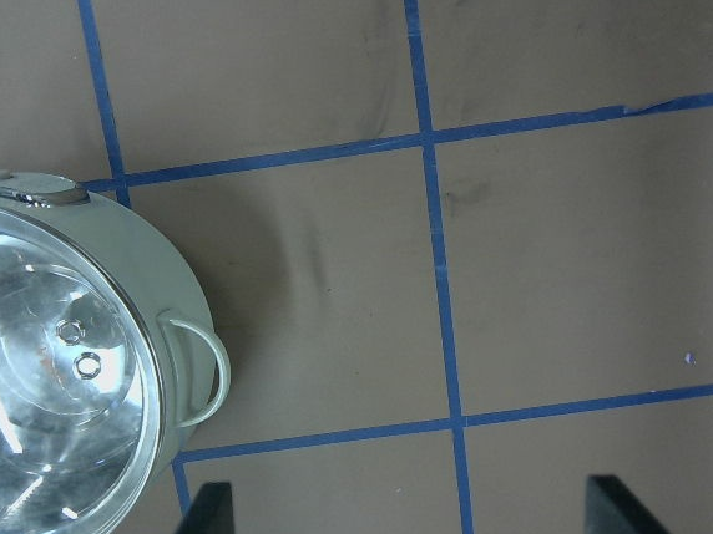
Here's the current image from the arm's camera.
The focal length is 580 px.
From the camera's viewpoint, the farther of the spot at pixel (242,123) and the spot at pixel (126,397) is the spot at pixel (242,123).
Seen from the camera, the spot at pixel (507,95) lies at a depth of 43.9 centimetres.
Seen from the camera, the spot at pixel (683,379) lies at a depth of 47.8 centimetres.
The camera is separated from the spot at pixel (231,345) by 47.9 centimetres.
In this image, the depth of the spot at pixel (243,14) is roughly 43.2 centimetres.
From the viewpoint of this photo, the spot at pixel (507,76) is 43.7 centimetres away.
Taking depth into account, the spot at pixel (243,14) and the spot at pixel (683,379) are 45.9 centimetres apart.
